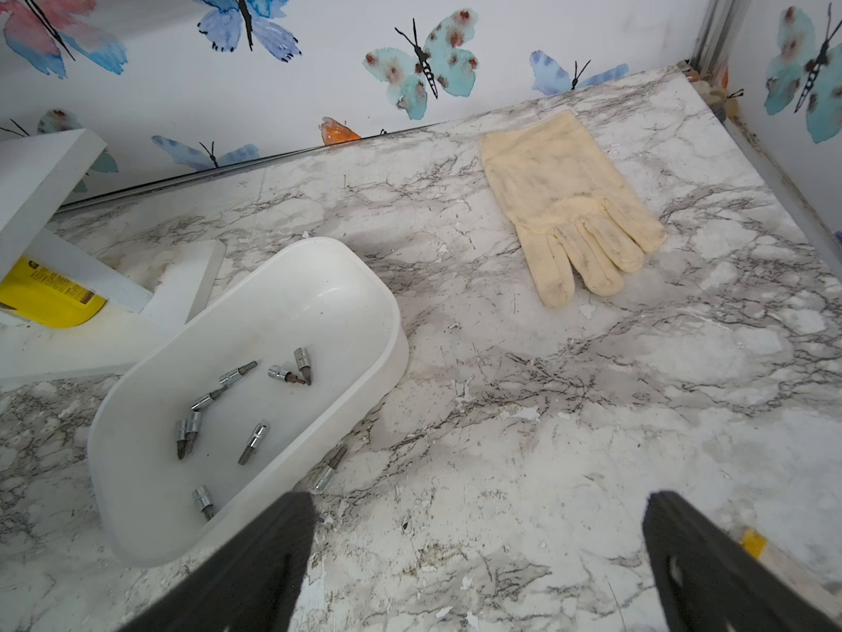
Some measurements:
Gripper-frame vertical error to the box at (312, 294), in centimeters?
down 6.4 cm

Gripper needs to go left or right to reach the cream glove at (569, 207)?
right

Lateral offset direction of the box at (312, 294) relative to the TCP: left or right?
left

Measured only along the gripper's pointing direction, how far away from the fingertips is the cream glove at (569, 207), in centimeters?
roughly 31.8 cm

